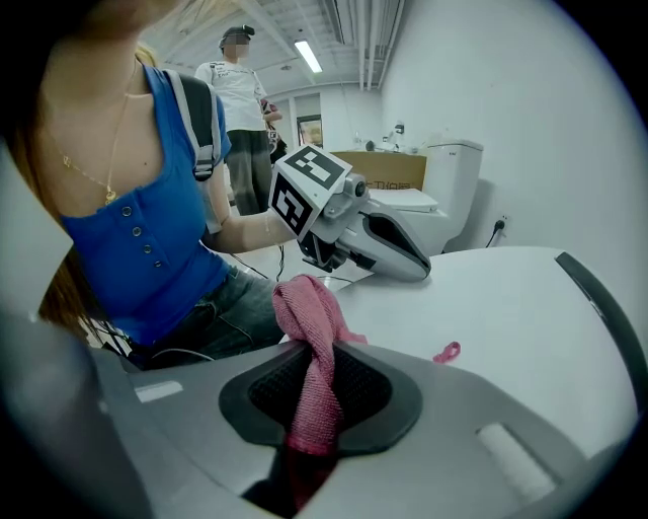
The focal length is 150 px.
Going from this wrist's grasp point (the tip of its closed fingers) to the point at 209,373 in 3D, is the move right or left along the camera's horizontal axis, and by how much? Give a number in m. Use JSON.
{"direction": "left", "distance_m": 0.042}

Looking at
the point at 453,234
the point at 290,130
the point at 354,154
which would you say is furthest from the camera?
the point at 290,130

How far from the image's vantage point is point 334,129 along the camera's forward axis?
292.2 cm

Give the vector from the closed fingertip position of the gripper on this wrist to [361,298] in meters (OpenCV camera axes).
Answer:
(0.047, -0.012, 0.055)

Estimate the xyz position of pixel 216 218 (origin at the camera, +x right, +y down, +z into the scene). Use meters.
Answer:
(-0.208, -0.082, 0.250)

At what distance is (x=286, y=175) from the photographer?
0.418 feet

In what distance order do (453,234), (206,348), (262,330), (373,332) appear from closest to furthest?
(373,332), (206,348), (262,330), (453,234)

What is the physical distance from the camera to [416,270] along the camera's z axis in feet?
0.49

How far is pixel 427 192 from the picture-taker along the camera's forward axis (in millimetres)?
735

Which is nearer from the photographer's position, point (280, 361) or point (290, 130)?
point (280, 361)

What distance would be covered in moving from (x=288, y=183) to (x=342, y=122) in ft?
13.58

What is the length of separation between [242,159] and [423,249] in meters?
0.91

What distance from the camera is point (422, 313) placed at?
13.0cm

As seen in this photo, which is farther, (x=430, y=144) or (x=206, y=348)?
(x=430, y=144)

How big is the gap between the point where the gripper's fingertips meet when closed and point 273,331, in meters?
0.22

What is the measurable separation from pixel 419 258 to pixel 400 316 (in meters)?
0.07

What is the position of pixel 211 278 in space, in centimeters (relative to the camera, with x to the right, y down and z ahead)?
(-22.3, 3.3, 25.8)

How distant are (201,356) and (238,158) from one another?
0.88 meters

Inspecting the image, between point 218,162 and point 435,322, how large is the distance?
0.37m

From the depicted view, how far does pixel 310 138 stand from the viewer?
363.4cm

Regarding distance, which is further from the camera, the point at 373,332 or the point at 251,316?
the point at 251,316

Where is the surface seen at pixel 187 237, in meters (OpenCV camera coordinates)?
(-0.209, -0.036, 0.185)

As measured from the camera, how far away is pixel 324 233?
155 mm

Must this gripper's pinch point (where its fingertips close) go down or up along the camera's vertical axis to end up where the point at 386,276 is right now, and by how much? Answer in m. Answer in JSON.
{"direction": "up", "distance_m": 0.035}

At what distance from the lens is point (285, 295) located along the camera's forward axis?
0.11 m

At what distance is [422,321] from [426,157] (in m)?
1.02

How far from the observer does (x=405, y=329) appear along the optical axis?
12.1cm
